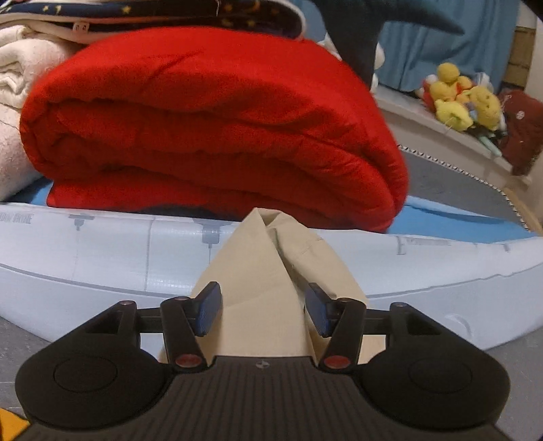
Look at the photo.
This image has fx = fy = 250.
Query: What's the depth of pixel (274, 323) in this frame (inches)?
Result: 6.3 in
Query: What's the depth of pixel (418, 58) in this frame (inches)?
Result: 38.4 in
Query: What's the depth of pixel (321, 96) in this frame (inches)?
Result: 8.7 in
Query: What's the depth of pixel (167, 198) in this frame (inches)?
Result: 11.7 in
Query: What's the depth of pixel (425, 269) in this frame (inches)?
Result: 11.5 in
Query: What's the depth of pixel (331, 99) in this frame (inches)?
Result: 8.9 in
